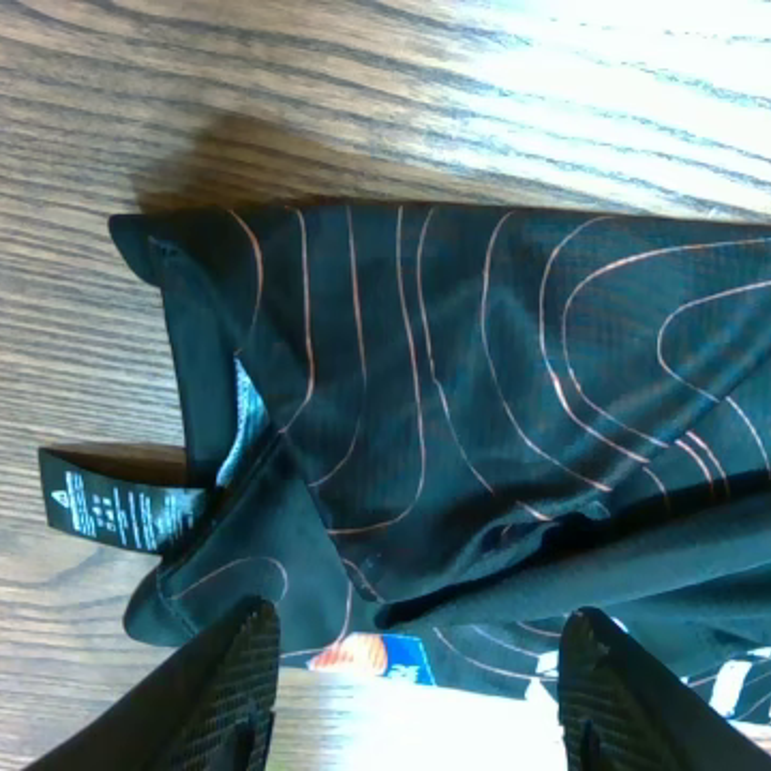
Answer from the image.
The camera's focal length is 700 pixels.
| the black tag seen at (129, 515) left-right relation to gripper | left |
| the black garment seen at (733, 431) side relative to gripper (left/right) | right |
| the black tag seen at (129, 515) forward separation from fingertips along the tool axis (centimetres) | 9 |
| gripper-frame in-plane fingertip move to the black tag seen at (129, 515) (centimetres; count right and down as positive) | [-8, 5] |
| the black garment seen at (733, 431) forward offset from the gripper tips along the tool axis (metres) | 0.08 |
